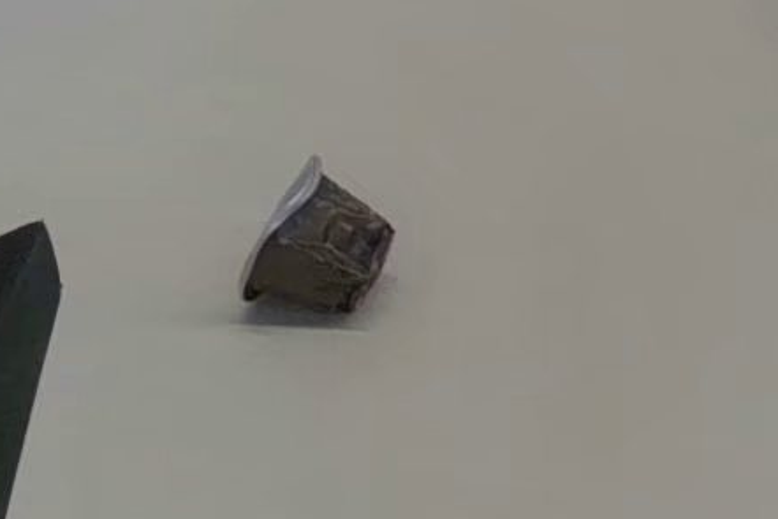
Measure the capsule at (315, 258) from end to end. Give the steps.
Physical span ≈ 3.0 cm
Opposite edges: (285, 303), (358, 197)
Apparent span = √((358 − 285)² + (303 − 197)²) = 129 px
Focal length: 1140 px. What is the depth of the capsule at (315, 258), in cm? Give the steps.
Distance from the camera = focal length × physical span / apparent span = 1140 × 3.0 / 129 = 26.5 cm
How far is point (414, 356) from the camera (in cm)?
25.7
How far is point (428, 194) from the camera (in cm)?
29.1
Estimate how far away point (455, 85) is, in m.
0.321
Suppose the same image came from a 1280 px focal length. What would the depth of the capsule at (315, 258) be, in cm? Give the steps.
Distance from the camera = focal length × physical span / apparent span = 1280 × 3.0 / 129 = 29.8 cm
